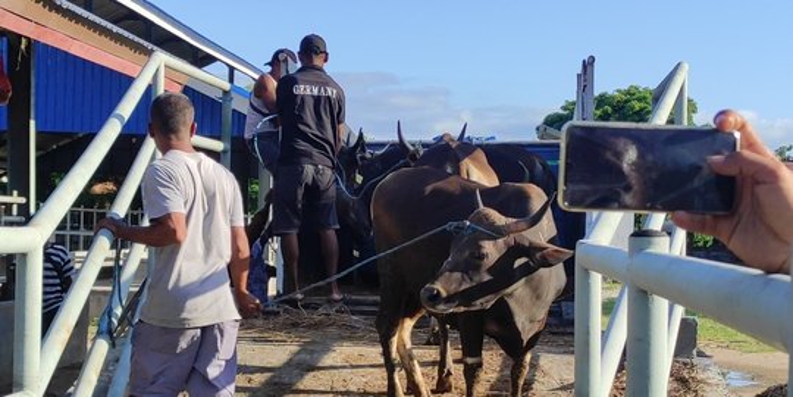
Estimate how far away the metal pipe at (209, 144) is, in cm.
601.6
